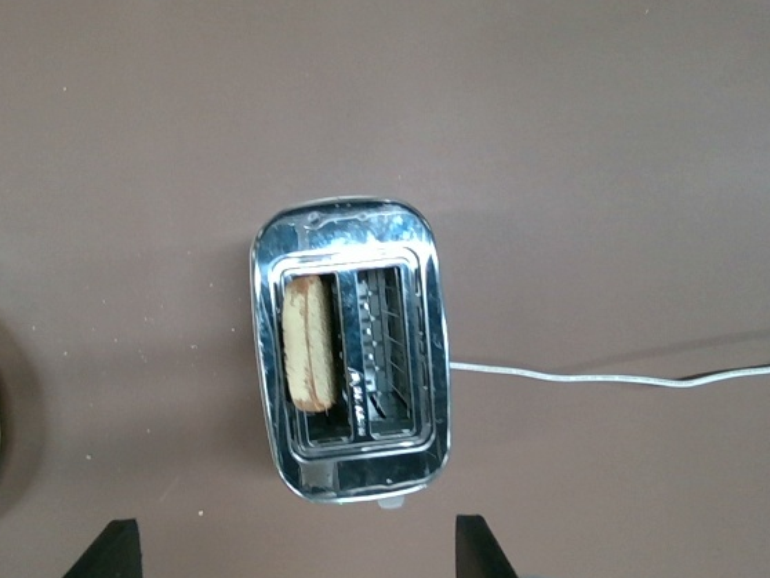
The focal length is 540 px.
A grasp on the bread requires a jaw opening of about 37 millimetres.
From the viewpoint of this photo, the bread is 403 millimetres away.
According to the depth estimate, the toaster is 418 millimetres from the camera.
